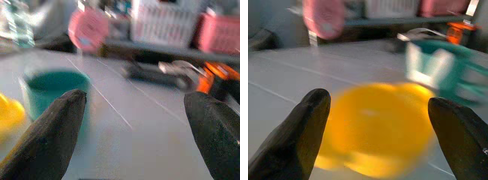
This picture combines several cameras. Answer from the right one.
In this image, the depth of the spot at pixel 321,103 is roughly 8 centimeters.
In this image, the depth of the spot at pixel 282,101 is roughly 27 centimeters.
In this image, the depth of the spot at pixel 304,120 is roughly 6 centimeters.
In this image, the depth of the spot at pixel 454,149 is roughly 7 centimeters.
